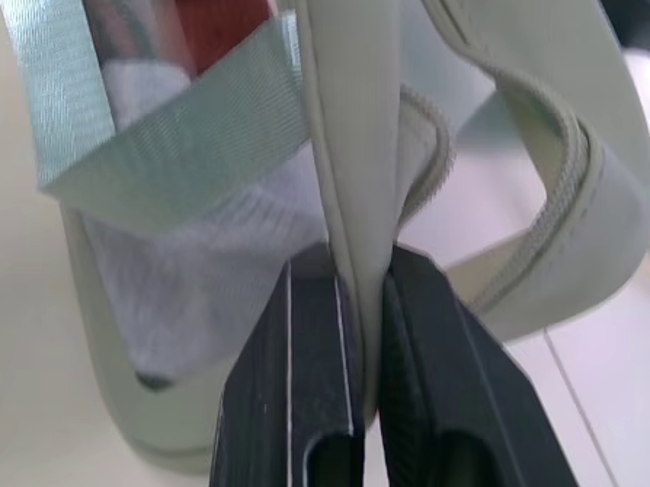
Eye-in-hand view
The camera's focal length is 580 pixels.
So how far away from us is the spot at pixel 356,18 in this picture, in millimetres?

~84 millimetres.

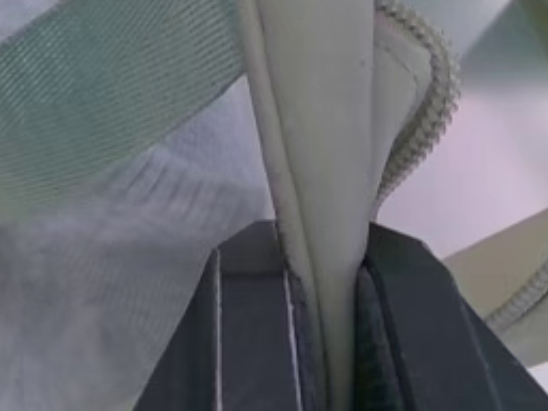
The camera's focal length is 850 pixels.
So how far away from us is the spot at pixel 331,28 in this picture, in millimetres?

~82 millimetres.

